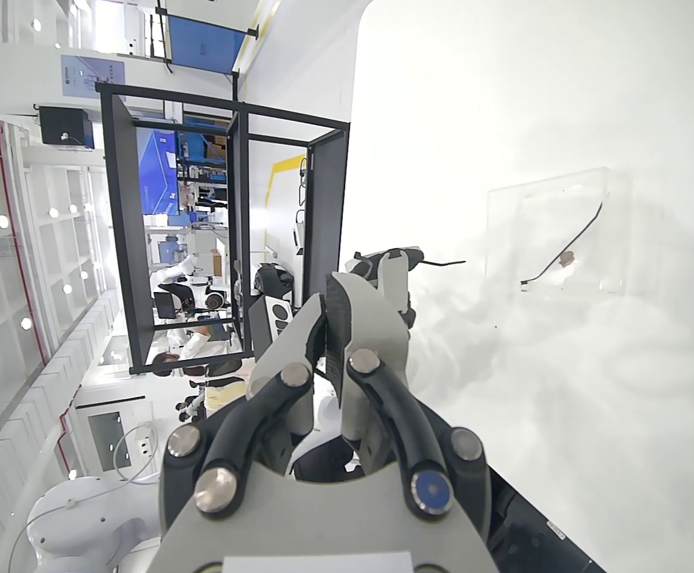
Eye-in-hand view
Which one is less deep in the scene, the surface at (317, 156) or the surface at (54, 389)?
[a] the surface at (54, 389)
[b] the surface at (317, 156)
b
For this image, determine the depth of the surface at (96, 250).
[a] 15.15 metres
[b] 8.08 metres
[c] 4.31 metres
c
Along the viewing direction, how far away is the surface at (179, 75)?
[a] 3.94 metres
[b] 1.91 metres
a
Guess how far the surface at (456, 544) is from the lens.
[a] 0.01 metres
[b] 0.05 metres
[c] 0.11 metres
[d] 0.02 metres
b
Which one's nearer, the surface at (324, 81) or the surface at (483, 249)?
[a] the surface at (324, 81)
[b] the surface at (483, 249)
b
